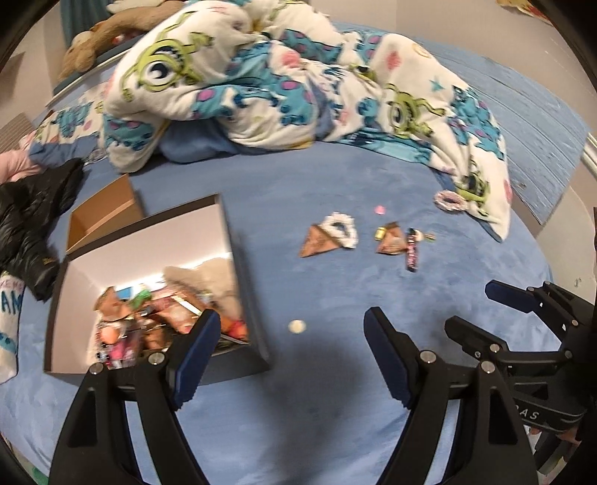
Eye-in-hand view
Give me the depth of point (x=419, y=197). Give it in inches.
17.0 inches
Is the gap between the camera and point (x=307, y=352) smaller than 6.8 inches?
no
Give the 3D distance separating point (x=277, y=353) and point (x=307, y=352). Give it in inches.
1.5 inches
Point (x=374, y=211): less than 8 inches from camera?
no
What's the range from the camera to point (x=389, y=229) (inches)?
13.4 inches
